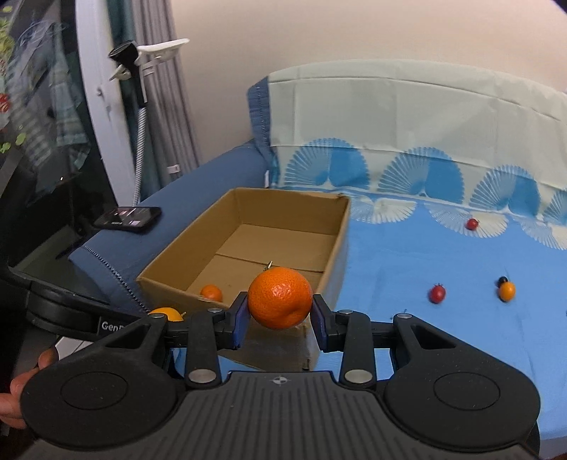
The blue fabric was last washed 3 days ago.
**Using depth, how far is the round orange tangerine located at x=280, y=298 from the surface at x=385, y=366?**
31.1 cm

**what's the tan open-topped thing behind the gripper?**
It's an open box that looks like cardboard.

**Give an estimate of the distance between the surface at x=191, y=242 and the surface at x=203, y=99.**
84.8 cm

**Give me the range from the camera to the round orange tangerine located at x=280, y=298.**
12.4 cm

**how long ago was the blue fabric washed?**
3 days ago

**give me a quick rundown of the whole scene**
A black gripper is in front of an open tan box, with a round orange fruit-like item between its fingers. Behind it is a wide blue surface with fan patterns and a few small red and orange round items on it. There are curtains and a dark window on the left.

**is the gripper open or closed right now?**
It's partly open, with a gap between its two fingers.

